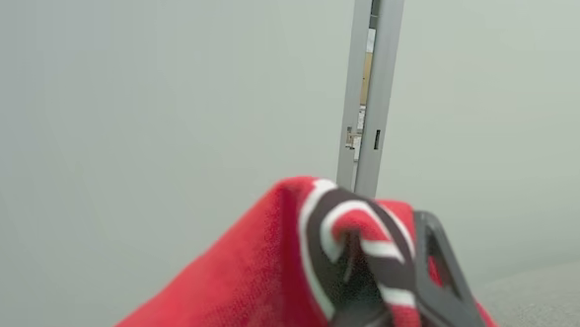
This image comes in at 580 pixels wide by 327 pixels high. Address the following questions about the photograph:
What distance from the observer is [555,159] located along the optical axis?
988 millimetres

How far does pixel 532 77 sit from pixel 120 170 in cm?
75.1

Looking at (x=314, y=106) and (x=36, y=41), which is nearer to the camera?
(x=36, y=41)

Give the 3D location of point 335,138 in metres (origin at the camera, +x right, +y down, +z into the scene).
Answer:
(0.075, -0.040, 0.791)

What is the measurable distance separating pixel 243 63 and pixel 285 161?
0.518 feet

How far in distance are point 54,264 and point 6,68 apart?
0.812 ft

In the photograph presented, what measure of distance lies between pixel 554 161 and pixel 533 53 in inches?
10.25

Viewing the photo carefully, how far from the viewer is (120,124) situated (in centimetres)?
67.2

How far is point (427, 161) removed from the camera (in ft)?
2.839

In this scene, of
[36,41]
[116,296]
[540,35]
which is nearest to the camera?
[36,41]

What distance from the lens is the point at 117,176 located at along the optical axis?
686 millimetres

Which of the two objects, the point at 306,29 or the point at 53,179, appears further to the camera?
the point at 306,29

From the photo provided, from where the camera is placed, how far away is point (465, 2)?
2.647 ft

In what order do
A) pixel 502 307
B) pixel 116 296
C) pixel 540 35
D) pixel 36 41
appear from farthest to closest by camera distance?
1. pixel 540 35
2. pixel 116 296
3. pixel 36 41
4. pixel 502 307

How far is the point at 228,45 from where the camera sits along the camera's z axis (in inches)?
27.42

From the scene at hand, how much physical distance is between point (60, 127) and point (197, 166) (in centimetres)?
16.9

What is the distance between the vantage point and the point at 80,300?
0.707m

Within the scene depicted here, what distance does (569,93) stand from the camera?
95.1 cm

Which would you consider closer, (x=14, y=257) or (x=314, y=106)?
(x=14, y=257)

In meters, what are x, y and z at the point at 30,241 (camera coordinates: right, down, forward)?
(-0.321, 0.100, 0.667)

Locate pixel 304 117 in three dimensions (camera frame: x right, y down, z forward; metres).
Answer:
(0.024, -0.071, 0.762)

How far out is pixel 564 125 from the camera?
0.972 meters

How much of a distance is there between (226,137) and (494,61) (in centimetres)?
50.9
